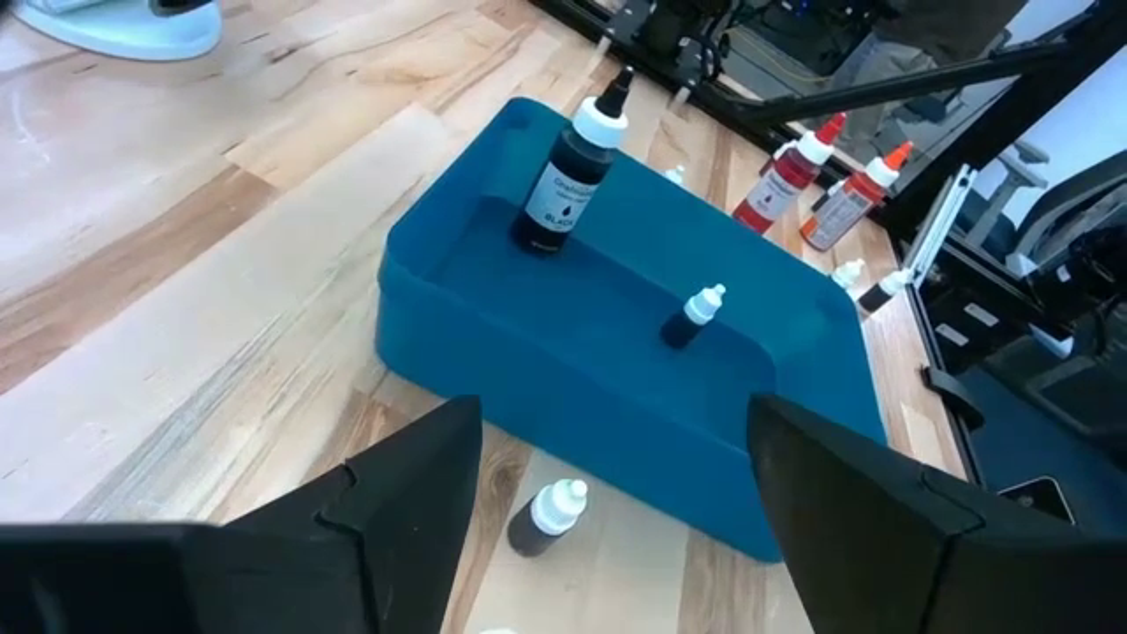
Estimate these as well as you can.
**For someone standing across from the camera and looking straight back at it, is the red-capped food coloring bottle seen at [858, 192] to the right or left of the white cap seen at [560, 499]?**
left

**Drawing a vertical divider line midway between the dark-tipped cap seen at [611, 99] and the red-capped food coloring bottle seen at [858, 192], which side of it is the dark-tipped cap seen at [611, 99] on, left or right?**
left

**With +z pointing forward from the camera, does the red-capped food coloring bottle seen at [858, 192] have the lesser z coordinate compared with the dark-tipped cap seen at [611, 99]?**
no

